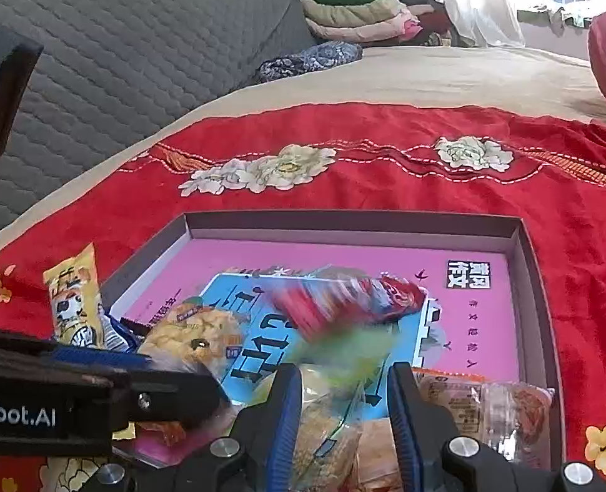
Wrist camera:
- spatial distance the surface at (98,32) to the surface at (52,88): 19 centimeters
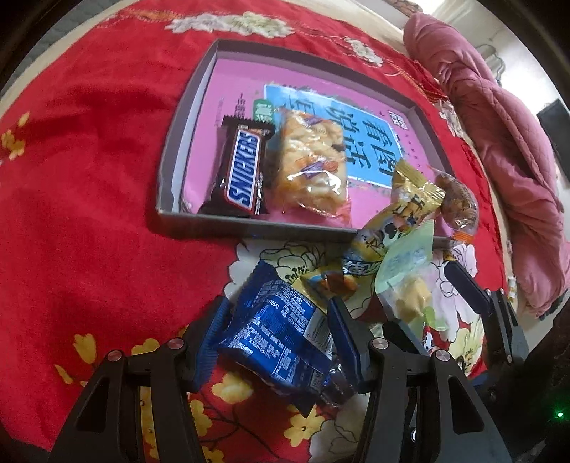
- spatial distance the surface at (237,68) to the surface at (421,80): 45 centimeters
